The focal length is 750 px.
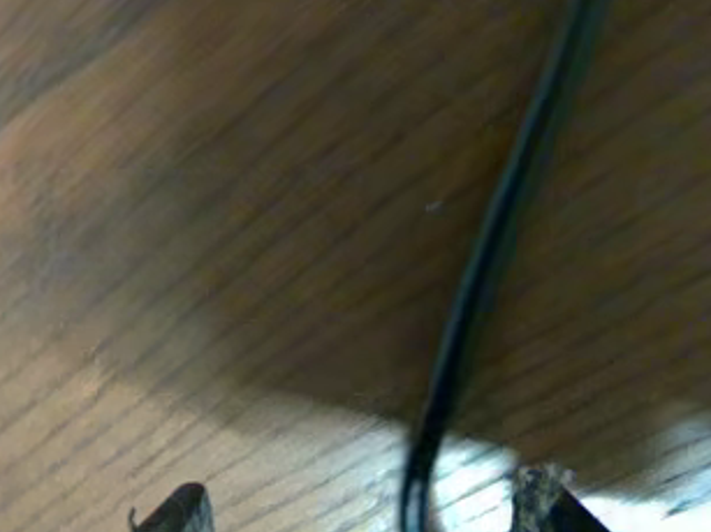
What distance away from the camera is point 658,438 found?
9.8 cm

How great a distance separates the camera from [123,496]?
0.400ft

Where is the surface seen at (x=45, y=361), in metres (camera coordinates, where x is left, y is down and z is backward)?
(0.050, 0.015, -0.119)

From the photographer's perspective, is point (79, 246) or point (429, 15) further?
point (79, 246)

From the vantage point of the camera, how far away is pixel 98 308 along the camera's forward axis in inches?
4.48

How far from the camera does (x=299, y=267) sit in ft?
0.342

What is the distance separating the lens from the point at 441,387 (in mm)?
103

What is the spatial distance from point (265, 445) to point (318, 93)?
0.052 m

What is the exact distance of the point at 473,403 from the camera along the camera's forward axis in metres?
0.103

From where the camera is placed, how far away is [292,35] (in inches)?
3.80

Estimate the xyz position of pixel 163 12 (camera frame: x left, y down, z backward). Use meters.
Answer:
(0.025, -0.033, -0.100)

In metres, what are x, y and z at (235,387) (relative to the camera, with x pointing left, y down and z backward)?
(0.018, 0.018, -0.111)

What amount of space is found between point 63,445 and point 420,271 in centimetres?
6.7

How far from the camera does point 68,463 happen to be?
123 mm

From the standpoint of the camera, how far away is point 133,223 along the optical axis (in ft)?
0.357

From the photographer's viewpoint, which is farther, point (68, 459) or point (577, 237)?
point (68, 459)

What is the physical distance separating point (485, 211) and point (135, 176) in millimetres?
49

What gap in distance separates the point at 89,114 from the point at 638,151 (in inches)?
2.89

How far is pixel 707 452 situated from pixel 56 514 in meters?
0.103
